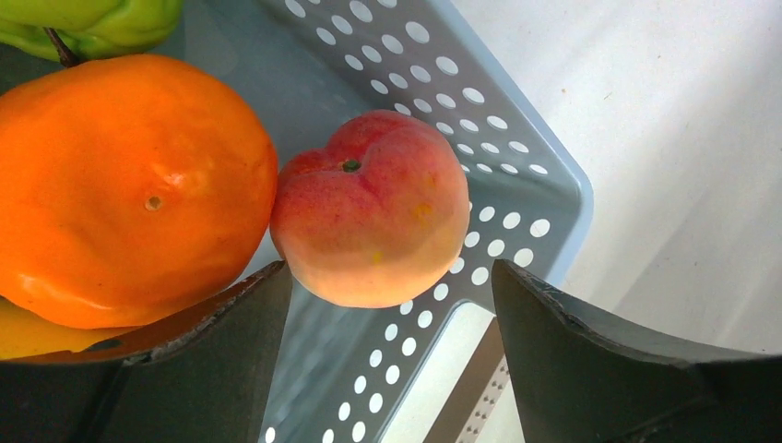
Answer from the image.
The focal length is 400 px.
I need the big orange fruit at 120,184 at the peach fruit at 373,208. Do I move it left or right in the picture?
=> right
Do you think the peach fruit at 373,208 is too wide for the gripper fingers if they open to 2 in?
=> yes
